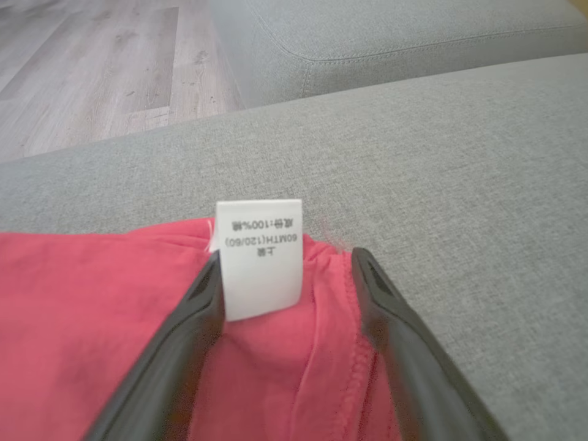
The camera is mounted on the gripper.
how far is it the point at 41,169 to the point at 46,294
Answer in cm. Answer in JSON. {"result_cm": 16.7}
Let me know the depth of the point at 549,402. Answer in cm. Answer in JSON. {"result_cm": 9.2}
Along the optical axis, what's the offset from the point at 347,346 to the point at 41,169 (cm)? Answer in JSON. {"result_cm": 12.1}
